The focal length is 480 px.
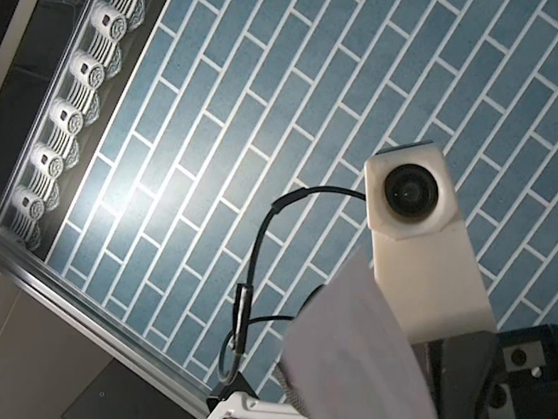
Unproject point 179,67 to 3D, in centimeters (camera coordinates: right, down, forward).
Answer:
(-13.9, -20.2, 78.2)

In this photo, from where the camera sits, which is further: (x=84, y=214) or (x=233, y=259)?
(x=84, y=214)

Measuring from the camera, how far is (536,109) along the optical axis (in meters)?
0.578

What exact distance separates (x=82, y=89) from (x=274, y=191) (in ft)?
1.107

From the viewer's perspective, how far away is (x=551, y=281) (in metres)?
0.608

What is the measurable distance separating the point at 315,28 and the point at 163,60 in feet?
0.802

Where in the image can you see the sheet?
(362,395)

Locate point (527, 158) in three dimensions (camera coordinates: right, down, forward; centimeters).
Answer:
(33.8, -6.4, 59.3)

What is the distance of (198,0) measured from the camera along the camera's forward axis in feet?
2.457

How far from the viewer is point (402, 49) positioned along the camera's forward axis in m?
0.639

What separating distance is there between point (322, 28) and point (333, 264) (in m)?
0.326

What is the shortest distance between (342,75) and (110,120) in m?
0.382

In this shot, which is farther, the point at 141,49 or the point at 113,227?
the point at 113,227

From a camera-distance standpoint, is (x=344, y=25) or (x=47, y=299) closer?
(x=344, y=25)

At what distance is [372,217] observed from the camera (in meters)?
0.184

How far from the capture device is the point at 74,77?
845 millimetres

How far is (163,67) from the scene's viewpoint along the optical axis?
791 millimetres

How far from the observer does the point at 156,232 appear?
850 millimetres
